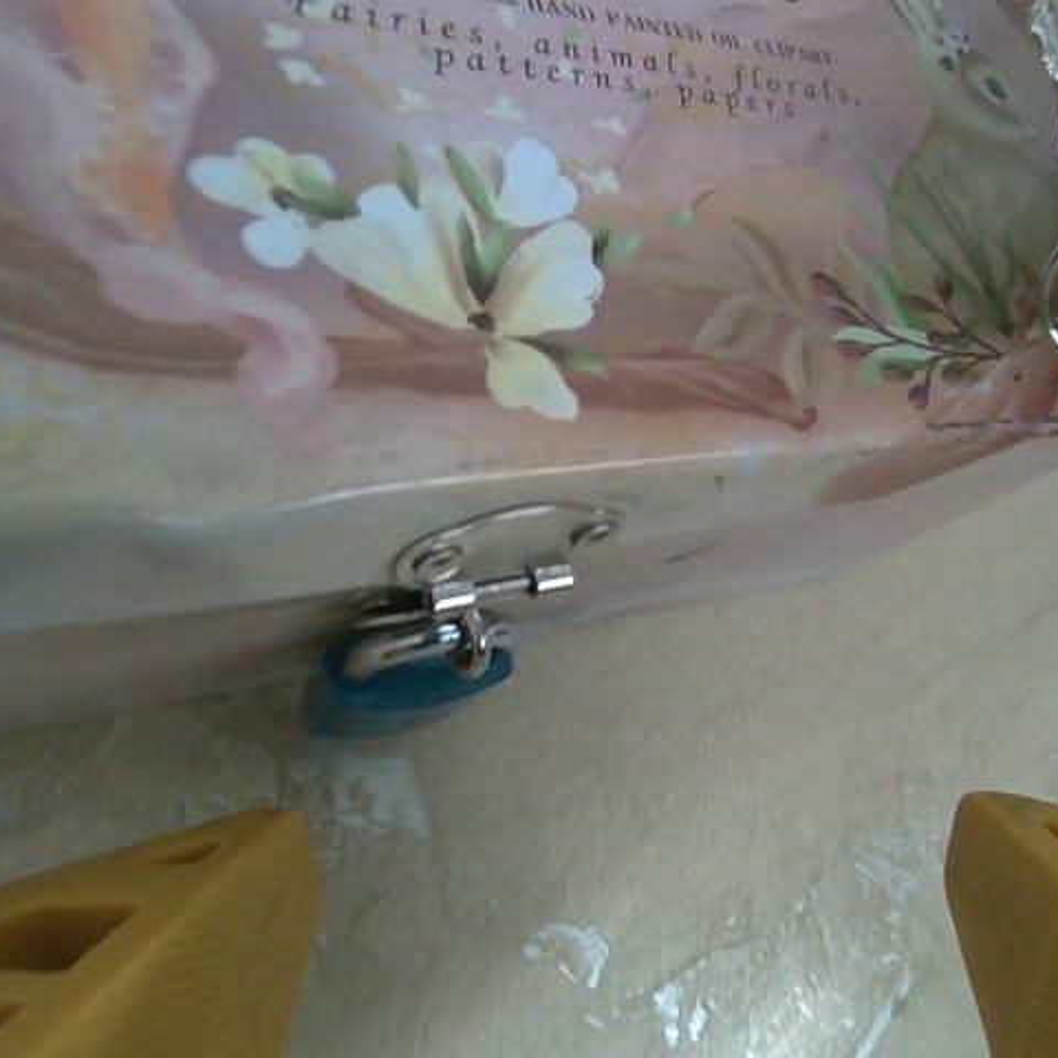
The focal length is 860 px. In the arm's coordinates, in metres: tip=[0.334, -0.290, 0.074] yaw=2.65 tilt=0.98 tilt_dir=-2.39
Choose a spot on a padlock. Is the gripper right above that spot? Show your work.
Padlock: at (408, 691)
Spot straight below the gripper: (472, 869)
Error right in the picture ≈ -0.021 m
Error up in the picture ≈ 0.018 m
Picture right, in the arm's axes = (cos(yaw), sin(yaw)) = (cos(2.65), sin(2.65)) = (-0.882, 0.472)
Picture up, in the arm's axes = (-sin(yaw), cos(yaw)) = (-0.472, -0.882)
Move = error right · picture right + error up · picture up = -0.021 · (-0.882, 0.472) + 0.018 · (-0.472, -0.882) = (0.010, -0.026) m
Goal = tip + move = (0.334, -0.290) + (0.010, -0.026) = (0.344, -0.316) m
Length of the move = √(0.010² + (-0.026)²) = 0.028 m
Lined up (within 0.02 m)? 0.028 ≥ 0.02, so no
